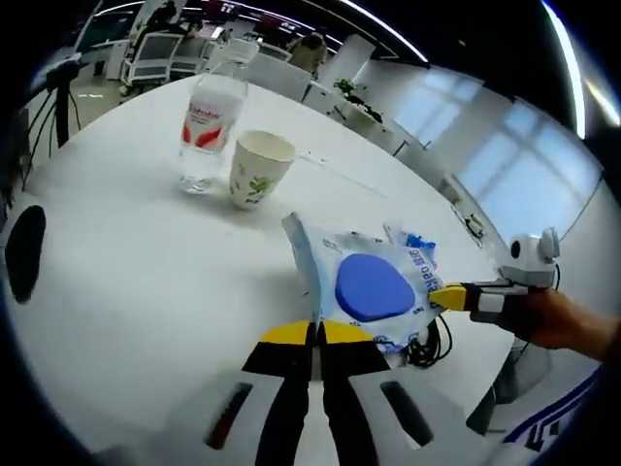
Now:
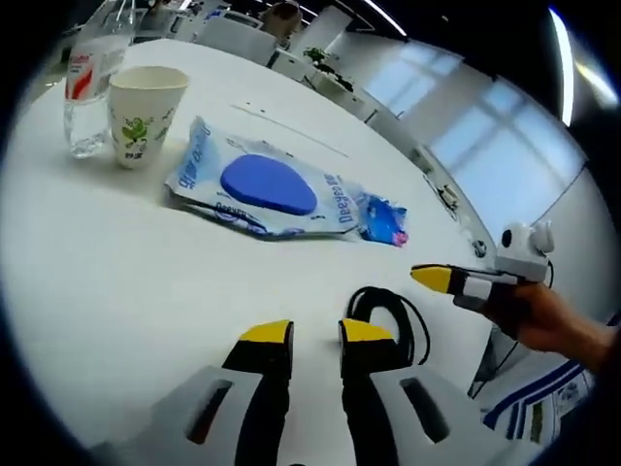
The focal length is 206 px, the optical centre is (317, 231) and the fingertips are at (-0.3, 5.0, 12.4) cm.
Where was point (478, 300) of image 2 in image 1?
[493, 313]
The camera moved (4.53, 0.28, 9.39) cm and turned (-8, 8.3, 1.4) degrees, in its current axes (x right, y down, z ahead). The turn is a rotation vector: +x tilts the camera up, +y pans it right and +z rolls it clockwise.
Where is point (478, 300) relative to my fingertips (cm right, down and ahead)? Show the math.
In image 1: (493, 313)
Lens distortion: too large to triangulate
Depth ≈ 15.9 cm
Right of the camera ≈ 17.2 cm
Down from the camera ≈ 7.4 cm
From the fingertips = (right, down, depth) − fingertips = (17.2, 7.4, 15.9) − (-0.3, 5.0, 12.4) = (17.5, 2.4, 3.5) cm
If I closed now, would that point be between the fingertips? no
